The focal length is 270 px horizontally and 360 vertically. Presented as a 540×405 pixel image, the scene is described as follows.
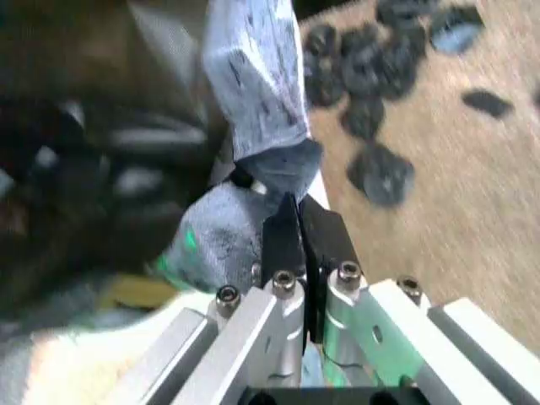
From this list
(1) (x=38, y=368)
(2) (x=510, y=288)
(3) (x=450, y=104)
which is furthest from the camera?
(1) (x=38, y=368)

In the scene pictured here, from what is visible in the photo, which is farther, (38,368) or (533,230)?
(38,368)

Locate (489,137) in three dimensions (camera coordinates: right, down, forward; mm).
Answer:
(290, -64, 349)

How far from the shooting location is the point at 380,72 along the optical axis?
42.3cm

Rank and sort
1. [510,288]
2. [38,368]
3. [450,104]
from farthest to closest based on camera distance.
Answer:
1. [38,368]
2. [450,104]
3. [510,288]

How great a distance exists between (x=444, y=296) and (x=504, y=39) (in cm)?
28.2

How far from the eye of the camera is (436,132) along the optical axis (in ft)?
1.232

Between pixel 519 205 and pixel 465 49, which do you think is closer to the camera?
pixel 519 205

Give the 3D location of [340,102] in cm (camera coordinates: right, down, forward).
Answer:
(12.0, -12.2, 44.1)

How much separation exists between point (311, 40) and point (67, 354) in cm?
65.5

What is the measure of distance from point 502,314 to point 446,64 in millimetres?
261

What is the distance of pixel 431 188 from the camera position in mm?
361

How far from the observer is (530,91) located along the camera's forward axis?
1.132 ft

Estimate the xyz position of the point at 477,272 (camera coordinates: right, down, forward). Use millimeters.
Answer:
(250, 61, 319)

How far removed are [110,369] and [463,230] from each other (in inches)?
23.02

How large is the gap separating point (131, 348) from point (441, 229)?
504 mm

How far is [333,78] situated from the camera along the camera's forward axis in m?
0.456

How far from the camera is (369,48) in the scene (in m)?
0.440

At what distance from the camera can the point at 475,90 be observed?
1.212 feet

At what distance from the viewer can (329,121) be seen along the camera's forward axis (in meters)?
0.441

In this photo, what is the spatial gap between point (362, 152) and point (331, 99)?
9.0cm

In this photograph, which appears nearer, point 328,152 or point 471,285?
point 471,285

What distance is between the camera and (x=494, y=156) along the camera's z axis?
0.342 m
